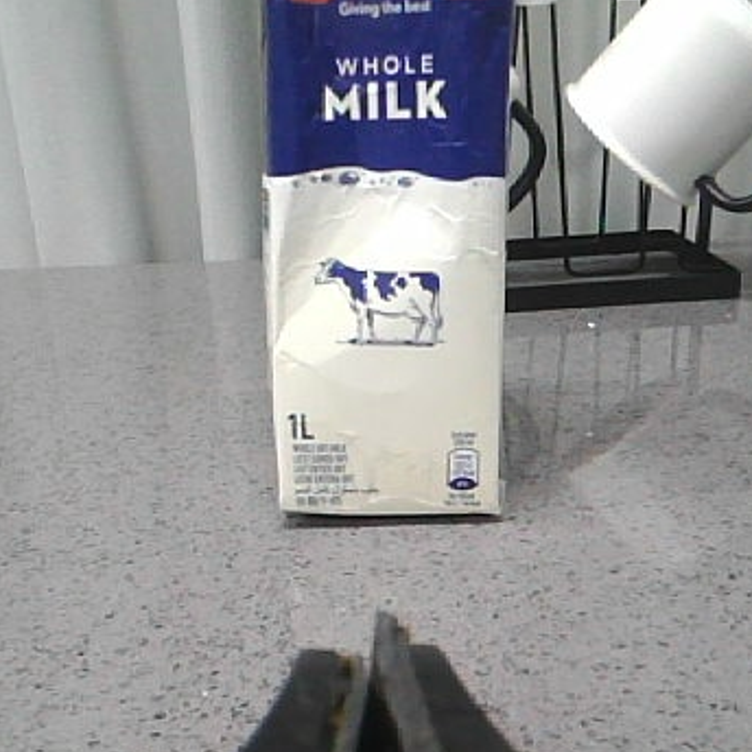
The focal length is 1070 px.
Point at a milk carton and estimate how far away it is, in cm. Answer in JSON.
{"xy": [385, 86], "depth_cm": 30.8}
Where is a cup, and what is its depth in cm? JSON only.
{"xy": [700, 68], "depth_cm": 52.1}
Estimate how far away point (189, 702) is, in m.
0.27
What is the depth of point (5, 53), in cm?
71.5
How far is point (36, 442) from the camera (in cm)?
45.1
